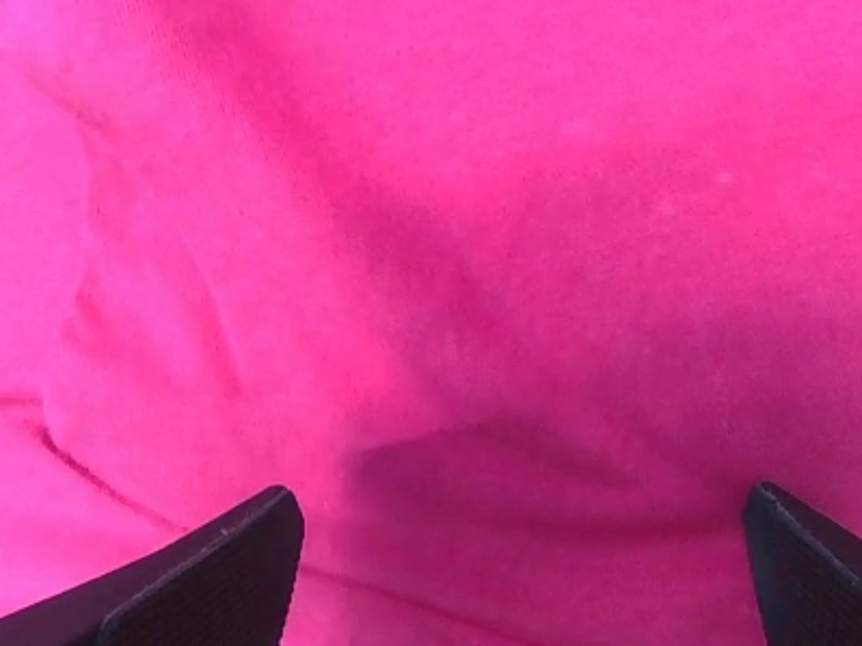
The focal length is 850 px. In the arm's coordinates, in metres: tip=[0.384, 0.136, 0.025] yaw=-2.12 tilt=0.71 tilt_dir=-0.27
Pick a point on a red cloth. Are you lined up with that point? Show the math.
Red cloth: at (543, 210)
Where the gripper would land, going straight down: (526, 495)
Gap right in the image ≈ 0.004 m
Gap up in the image ≈ 0.051 m
Image right, in the arm's axes = (cos(yaw), sin(yaw)) = (cos(-2.12), sin(-2.12)) = (-0.522, -0.853)
Image up, in the arm's axes = (-sin(yaw), cos(yaw)) = (0.853, -0.522)
Move = gap right × image right + gap up × image up = 0.004 × (-0.522, -0.853) + 0.051 × (0.853, -0.522) = (0.041, -0.030) m
New position = tip + move = (0.384, 0.136) + (0.041, -0.030) = (0.425, 0.106) m
Distance to move = √(0.041² + (-0.030)²) = 0.051 m
Lined up (within 0.02 m)? 0.051 ≥ 0.02, so no
